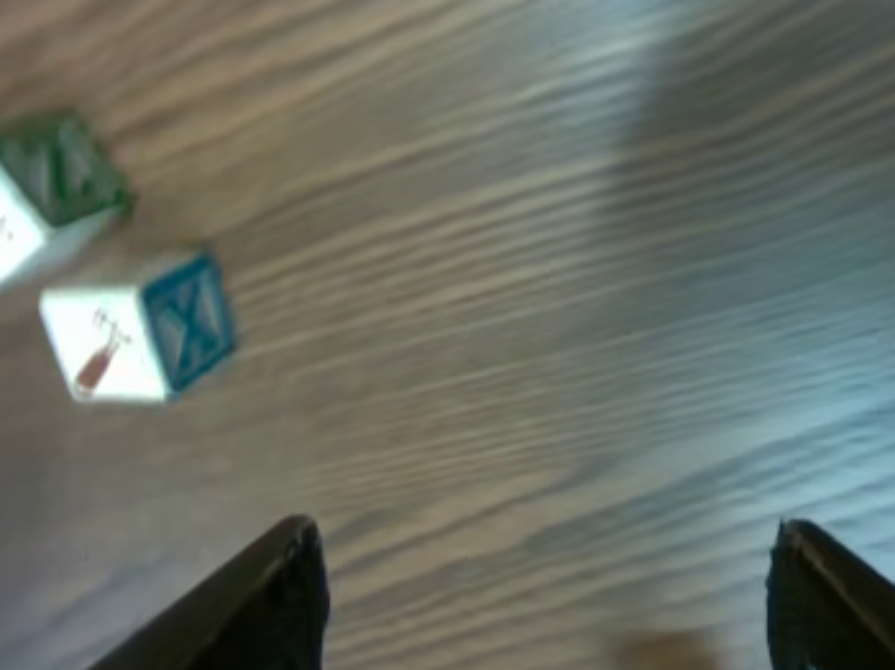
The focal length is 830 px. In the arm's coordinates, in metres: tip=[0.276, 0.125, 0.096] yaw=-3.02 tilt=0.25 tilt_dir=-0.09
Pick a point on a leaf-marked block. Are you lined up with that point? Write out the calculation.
Leaf-marked block: at (136, 318)
Spot straight below the gripper: (655, 251)
Gap right in the image ≈ -0.120 m
Gap up in the image ≈ -0.019 m
Image right, in the arm's axes = (cos(yaw), sin(yaw)) = (cos(-3.02), sin(-3.02)) = (-0.993, -0.121)
Image up, in the arm's axes = (-sin(yaw), cos(yaw)) = (0.121, -0.993)
Move = gap right × image right + gap up × image up = -0.120 × (-0.993, -0.121) + (-0.019) × (0.121, -0.993) = (0.117, 0.033) m
Target = tip + move = (0.276, 0.125) + (0.117, 0.033) = (0.393, 0.158) m
Distance to move = √(0.117² + 0.033²) = 0.122 m
Lined up (within 0.02 m)? 0.122 ≥ 0.02, so no
